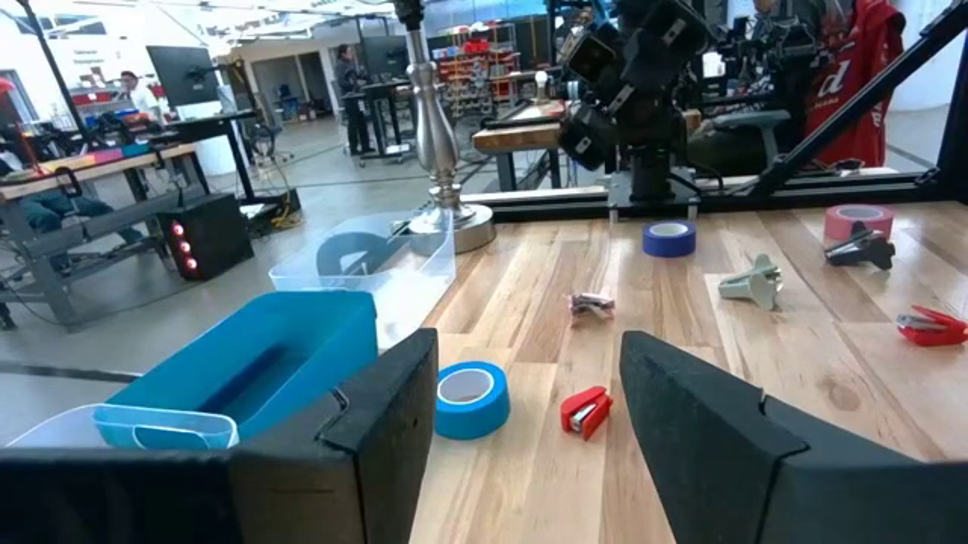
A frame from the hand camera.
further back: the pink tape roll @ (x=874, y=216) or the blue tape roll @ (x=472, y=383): The pink tape roll.
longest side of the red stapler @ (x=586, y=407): 0.04m.
